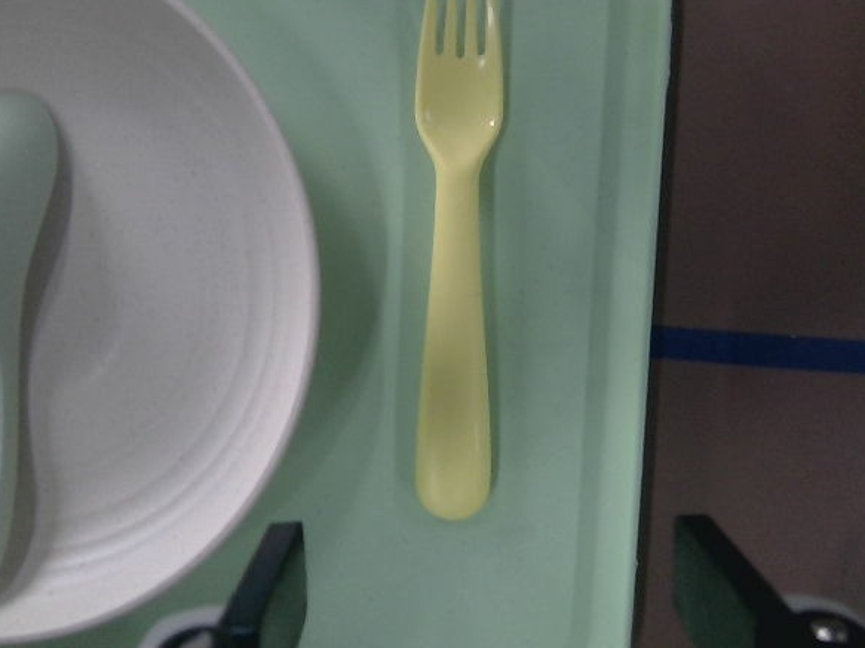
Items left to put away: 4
Question: Side offset from my fingertips to the fork at column 456, row 235?
Answer: Left 0.6 cm

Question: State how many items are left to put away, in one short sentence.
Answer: There are 4 items left to put away.

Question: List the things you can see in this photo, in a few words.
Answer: Yellow fork, green tray, pale bowl or plate, grey-green utensil, blue stripe, gripper fingers

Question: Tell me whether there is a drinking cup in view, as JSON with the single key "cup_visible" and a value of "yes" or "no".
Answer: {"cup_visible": "no"}

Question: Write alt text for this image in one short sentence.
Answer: A yellow fork lies on a pale green tray beside a whitish round dish holding a grey-green utensil.

Question: In the gripper's frame of reference, is the fork at column 456, row 235 up or down from the jaws' axis, and how much?
Answer: Up 7.0 cm

